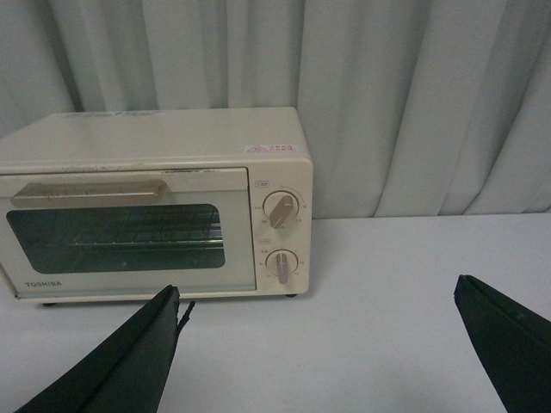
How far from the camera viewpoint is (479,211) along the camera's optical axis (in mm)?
618

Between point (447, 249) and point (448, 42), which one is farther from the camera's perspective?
point (447, 249)

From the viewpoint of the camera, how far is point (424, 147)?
1.708 ft

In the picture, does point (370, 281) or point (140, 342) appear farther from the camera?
point (370, 281)

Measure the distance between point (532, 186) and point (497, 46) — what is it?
10.23 inches

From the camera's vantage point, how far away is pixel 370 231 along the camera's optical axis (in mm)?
588

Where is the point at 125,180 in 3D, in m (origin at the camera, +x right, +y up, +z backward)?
(-0.145, 0.029, -0.330)

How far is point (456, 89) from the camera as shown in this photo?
46.5 centimetres

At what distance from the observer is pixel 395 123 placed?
0.521 m

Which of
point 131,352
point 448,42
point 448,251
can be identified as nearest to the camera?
point 131,352

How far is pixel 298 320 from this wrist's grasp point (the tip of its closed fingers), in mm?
343

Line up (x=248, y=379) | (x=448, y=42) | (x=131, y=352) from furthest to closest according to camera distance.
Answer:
(x=448, y=42) → (x=248, y=379) → (x=131, y=352)

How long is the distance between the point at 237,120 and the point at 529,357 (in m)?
0.414

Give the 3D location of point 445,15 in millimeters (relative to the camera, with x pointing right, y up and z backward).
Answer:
(208, 240, -416)

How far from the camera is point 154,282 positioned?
40.9cm

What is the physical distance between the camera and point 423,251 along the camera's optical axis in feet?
1.769

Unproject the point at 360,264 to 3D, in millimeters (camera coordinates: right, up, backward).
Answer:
(127, -81, -514)

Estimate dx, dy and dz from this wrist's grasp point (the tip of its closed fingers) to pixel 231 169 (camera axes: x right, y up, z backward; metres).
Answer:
(-0.051, 0.062, -0.229)

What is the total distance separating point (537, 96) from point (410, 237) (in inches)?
10.53

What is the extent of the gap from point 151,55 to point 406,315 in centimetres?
47.2

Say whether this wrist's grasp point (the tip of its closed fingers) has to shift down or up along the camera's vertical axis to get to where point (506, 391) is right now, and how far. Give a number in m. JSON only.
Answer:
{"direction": "down", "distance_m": 0.021}

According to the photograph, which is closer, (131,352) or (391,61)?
(131,352)

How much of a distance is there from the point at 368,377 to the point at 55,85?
1.776 feet

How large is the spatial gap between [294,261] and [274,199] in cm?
8.6

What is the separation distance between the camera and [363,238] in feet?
1.867

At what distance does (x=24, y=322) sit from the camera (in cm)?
42.3

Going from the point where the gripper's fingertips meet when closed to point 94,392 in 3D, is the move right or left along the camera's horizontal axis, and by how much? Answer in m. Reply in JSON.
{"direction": "left", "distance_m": 0.041}
